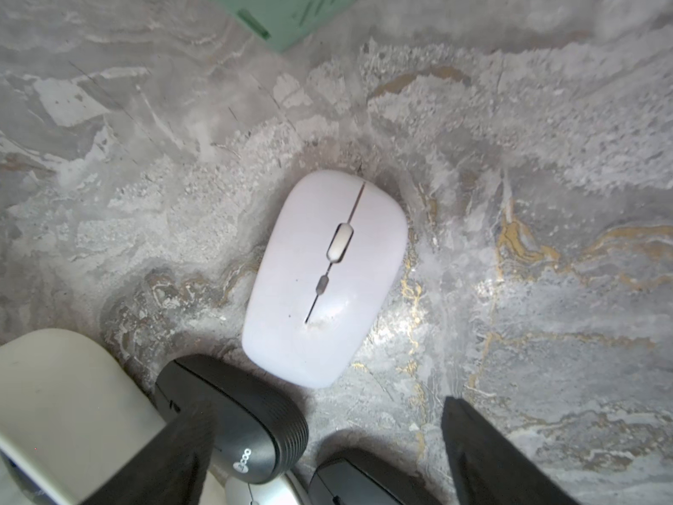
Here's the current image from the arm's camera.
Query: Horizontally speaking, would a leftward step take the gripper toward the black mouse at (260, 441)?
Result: yes
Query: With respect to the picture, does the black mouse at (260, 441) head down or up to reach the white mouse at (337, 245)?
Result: up
